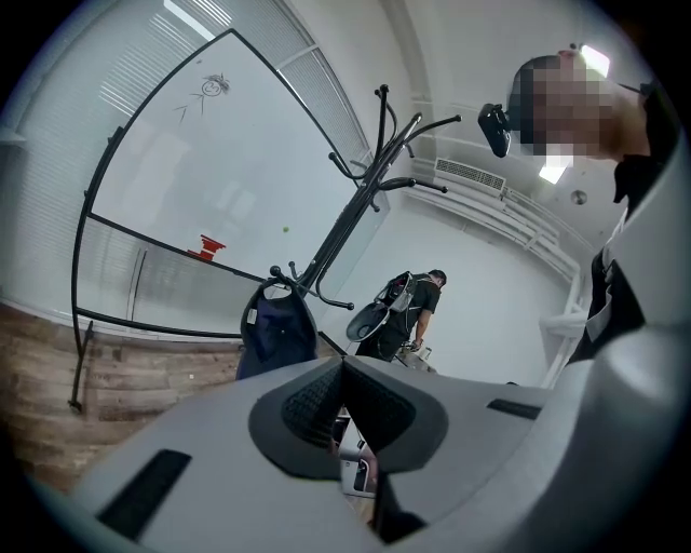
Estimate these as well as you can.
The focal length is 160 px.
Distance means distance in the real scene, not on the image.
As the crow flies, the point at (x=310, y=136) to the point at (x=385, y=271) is 6.0 feet.
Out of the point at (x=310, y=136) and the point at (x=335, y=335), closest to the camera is the point at (x=310, y=136).
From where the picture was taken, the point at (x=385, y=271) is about 7.2 feet away.
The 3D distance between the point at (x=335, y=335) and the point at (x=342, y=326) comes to 0.5 feet.
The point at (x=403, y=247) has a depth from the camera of 7.3 feet.
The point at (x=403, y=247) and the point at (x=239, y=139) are 7.1 feet apart.
